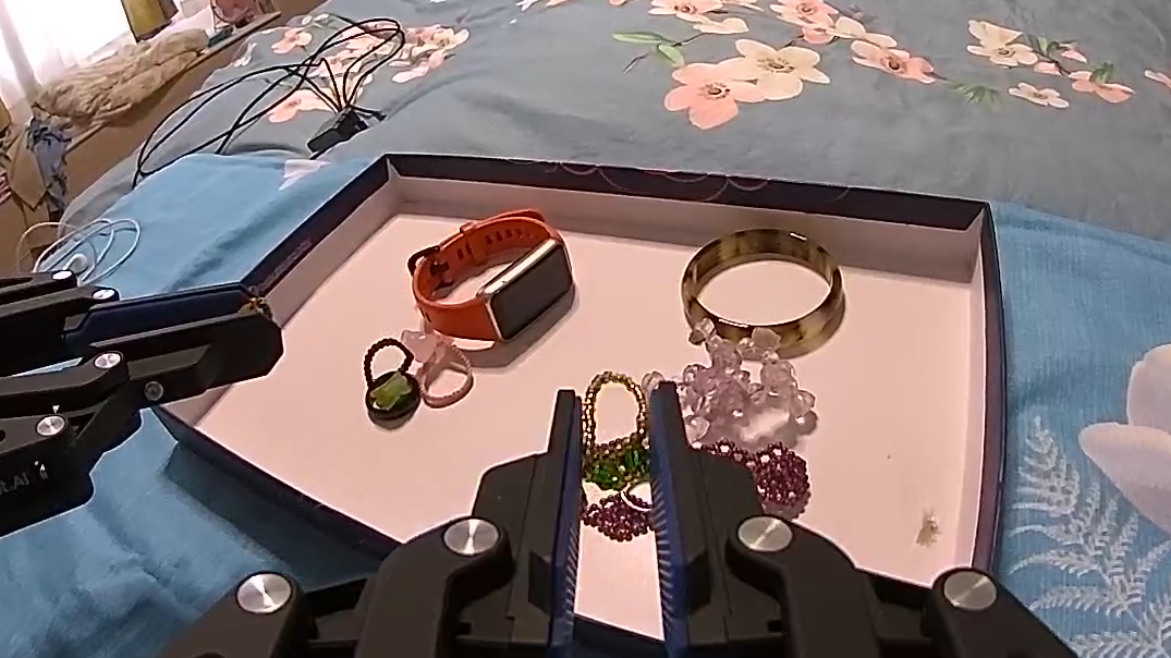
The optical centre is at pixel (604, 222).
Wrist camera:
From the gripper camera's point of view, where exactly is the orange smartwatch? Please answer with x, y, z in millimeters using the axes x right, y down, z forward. (-28, 14, 261)
